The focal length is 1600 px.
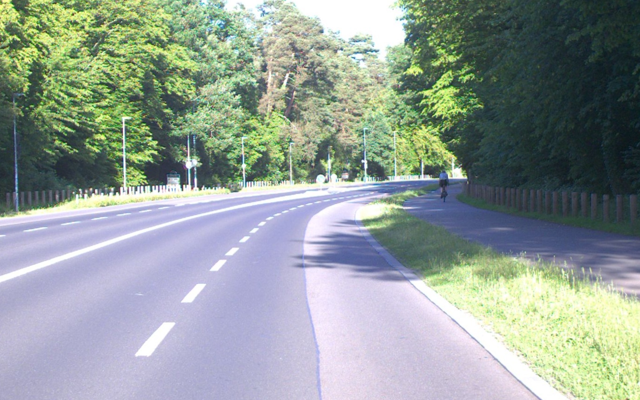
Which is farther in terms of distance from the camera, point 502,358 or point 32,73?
point 32,73

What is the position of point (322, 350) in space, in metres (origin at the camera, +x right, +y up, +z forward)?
(0.03, -1.28, 13.77)

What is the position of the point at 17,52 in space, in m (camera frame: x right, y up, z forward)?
(-13.18, 6.41, 69.68)

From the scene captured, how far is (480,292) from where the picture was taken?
19813mm

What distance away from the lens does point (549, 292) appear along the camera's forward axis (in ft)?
59.8

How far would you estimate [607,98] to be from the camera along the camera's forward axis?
43.0m

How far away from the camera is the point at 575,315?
51.9ft

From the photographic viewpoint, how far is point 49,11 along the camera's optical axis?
77670 mm

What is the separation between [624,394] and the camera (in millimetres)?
11011

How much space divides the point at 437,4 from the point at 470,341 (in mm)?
41992

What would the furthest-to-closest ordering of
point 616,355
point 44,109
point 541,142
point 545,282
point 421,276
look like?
1. point 44,109
2. point 541,142
3. point 421,276
4. point 545,282
5. point 616,355

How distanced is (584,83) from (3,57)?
106 feet

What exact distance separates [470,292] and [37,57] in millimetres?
57009

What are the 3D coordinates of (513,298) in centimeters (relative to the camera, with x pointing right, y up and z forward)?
(225, -113, 1866)

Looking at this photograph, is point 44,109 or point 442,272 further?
point 44,109

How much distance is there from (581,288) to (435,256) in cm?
950

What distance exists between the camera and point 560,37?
154 ft

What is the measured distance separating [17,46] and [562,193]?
94.8 feet

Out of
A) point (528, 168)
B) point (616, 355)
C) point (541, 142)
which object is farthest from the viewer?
point (528, 168)

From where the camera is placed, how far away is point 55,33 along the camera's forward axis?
78.8 meters

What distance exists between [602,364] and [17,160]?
67553 mm

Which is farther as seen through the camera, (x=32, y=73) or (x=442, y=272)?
(x=32, y=73)

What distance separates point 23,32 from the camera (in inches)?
2887
